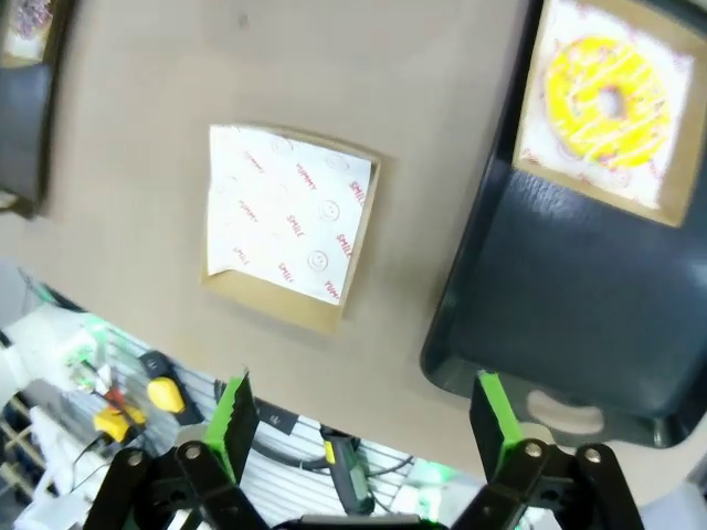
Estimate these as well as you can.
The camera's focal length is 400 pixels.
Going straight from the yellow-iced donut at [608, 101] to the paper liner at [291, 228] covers 260 mm.
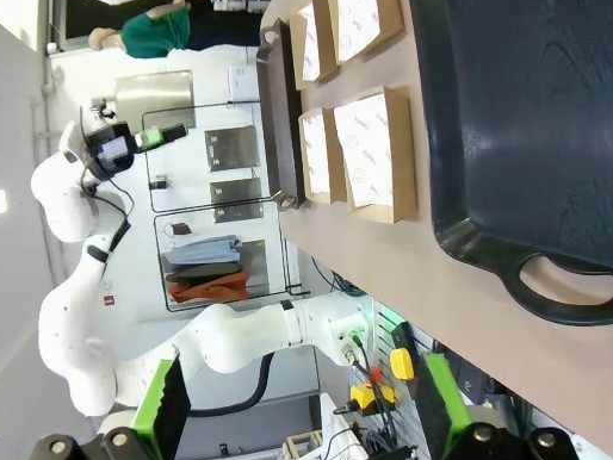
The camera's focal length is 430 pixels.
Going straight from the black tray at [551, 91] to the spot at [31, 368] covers 3850 mm.
